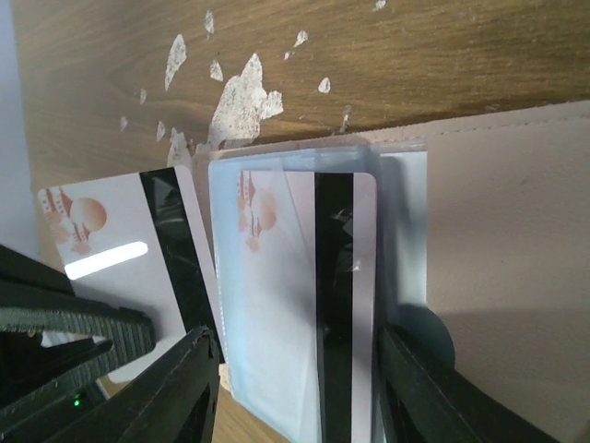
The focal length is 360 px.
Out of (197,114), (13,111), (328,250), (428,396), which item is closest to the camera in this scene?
(428,396)

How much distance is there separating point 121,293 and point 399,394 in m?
0.108

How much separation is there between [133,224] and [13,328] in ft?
0.173

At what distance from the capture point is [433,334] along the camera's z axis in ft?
0.292

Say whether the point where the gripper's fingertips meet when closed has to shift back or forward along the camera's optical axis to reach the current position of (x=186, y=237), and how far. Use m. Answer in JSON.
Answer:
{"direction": "forward", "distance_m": 0.041}

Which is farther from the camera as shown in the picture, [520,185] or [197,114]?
[197,114]

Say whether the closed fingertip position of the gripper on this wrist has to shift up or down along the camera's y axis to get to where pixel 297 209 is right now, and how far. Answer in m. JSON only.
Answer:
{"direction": "up", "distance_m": 0.037}

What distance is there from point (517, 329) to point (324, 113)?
7.4 centimetres

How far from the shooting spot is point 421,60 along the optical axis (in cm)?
8.4

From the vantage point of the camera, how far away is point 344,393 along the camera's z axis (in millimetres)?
99

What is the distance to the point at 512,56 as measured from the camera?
0.232 feet

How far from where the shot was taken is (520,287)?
0.245 feet

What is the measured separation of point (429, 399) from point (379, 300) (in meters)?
0.032

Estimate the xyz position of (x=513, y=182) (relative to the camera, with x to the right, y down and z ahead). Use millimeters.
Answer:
(44, -8, 73)

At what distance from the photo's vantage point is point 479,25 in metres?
0.074

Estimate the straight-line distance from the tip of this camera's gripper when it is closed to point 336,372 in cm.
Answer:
1.4

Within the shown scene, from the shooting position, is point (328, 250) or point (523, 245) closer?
point (523, 245)

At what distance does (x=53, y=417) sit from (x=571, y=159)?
413mm

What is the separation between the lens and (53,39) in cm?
31.2

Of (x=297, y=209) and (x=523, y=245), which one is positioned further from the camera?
(x=297, y=209)

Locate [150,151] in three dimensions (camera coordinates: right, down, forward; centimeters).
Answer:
(-7.9, -3.8, 19.4)

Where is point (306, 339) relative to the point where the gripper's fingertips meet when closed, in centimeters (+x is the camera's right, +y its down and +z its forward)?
(0.3, 0.2, 1.2)

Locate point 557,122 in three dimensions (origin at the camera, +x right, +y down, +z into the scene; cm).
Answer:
(4.9, -1.9, 6.7)

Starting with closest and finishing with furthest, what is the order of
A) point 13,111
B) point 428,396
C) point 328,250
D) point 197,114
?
point 428,396, point 328,250, point 197,114, point 13,111

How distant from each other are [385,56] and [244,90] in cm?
5.9

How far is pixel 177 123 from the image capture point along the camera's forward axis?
0.170 m

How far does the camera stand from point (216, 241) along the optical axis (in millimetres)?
139
